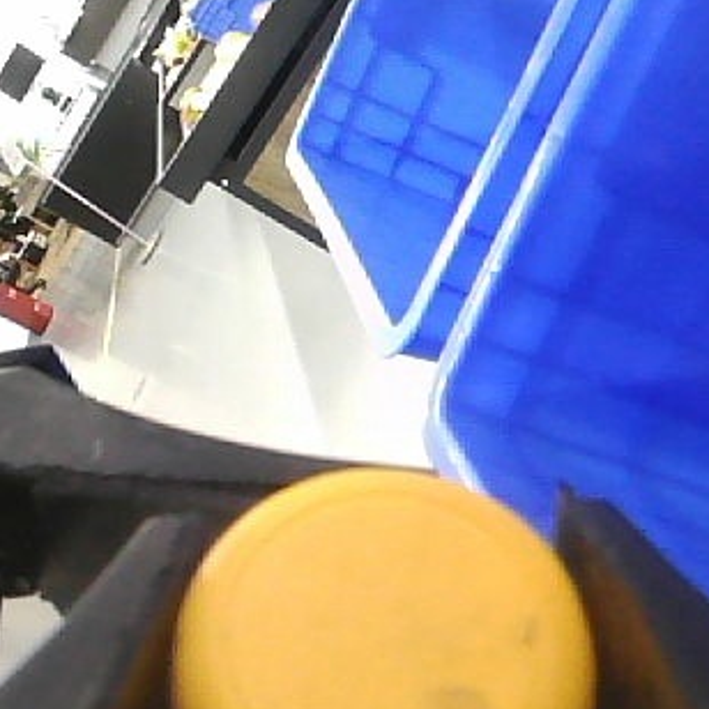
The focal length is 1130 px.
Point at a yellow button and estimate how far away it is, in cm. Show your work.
Position in the image: (383, 682)
Edge pixels: (176, 665), (592, 665)
Size in the image = 592 - 176 = 416 px
Physical size ≈ 3.5 cm
Distance = focal length × physical size / size in the image = 1130 × 3.5 / 416 = 9.5 cm
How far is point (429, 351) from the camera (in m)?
0.490
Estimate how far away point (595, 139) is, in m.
0.399
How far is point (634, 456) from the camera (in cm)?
43.7
